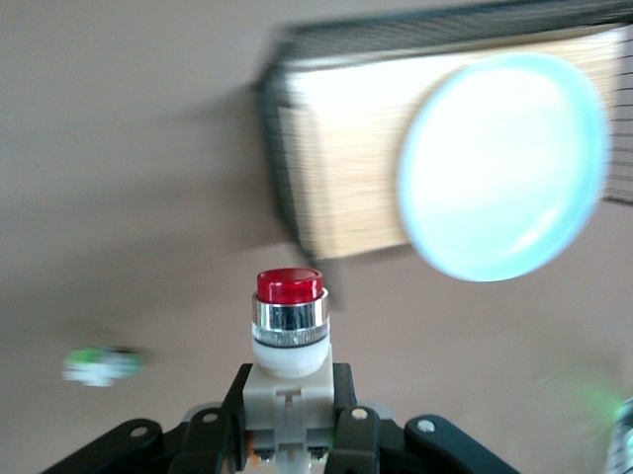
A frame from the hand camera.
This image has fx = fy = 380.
Relative to the camera, the spot at pixel (124, 98) sits at a depth of 391 mm.
Of the spot at pixel (475, 331) and the rack near (282, 197), the shallower in depth is the rack near (282, 197).
Comparing the red button near (288, 325) with the plate near (503, 168), the object at greater depth is the plate.
The depth of the spot at pixel (391, 438) is 112 mm.
The range from the camera to the spot at pixel (72, 73) is 375 mm.
